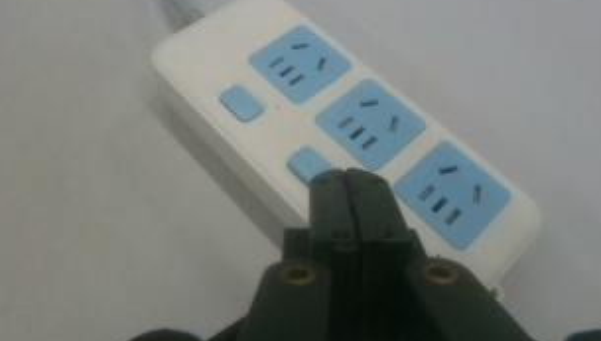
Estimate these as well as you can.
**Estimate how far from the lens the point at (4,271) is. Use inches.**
6.6

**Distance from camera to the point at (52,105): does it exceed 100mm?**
yep

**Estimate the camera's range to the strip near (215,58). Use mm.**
187

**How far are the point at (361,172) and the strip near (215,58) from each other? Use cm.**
9.6

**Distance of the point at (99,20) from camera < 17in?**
yep

